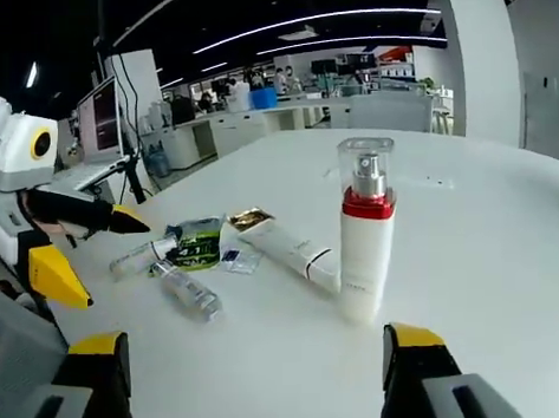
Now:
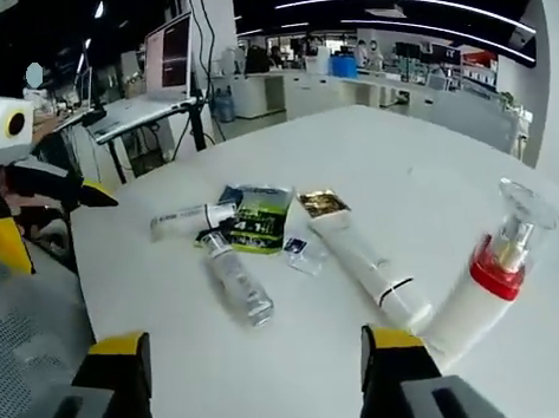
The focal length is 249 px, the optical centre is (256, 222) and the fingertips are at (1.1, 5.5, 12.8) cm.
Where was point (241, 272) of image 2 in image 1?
[188, 281]
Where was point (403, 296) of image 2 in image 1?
[324, 265]
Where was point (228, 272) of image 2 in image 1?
[178, 284]
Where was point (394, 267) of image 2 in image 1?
[312, 245]
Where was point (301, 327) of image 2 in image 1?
[247, 313]
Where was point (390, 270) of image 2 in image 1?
[310, 249]
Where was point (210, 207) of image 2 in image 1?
[156, 242]
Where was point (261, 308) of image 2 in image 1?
[208, 302]
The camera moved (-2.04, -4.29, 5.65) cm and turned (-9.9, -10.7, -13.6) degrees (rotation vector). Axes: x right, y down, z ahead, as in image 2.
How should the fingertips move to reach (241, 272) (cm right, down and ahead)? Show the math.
Same point in image 1: (188, 281)
Lens distortion: small
Corrected for the turn = (188, 281) rotated by (9.9, 10.7, 13.6) degrees = (230, 225)
Parallax in y = 225 - 272 = -47 px
Pixels from centre = 225 - 222 = 3 px
Depth = (focal length × move down - pixels from centre × move ahead) / parallax = (249 × (-4.29) - 3 × 5.65) / (-47) = (-1068.21 - 16.95) / (-47) = -1085.16 / (-47) = 23.1 cm
Right of the camera = (x - centre x) × depth / focal length = (241 - 256) × 23.1 / 249 = -1.4 cm
Down from the camera = (y - centre y) × depth / focal length = (272 - 222) × 23.1 / 249 = 4.6 cm
From the fingertips = (right, down, depth) - fingertips = (-1.4, 4.6, 23.1) - (1.1, 5.5, 12.8) = (-2.5, -0.9, 10.3) cm
If I closed now, would that point be between the fingertips? no
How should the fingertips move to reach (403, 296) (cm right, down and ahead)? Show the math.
Same point in image 1: (324, 265)
Lens distortion: too large to triangulate
Depth by eye ≈ 18.9 cm
Right of the camera ≈ 13.3 cm
Down from the camera ≈ 6.7 cm
From the fingertips = (right, down, depth) - fingertips = (13.3, 6.7, 18.9) - (1.1, 5.5, 12.8) = (12.2, 1.2, 6.1) cm
If I closed now, would that point be between the fingertips? no
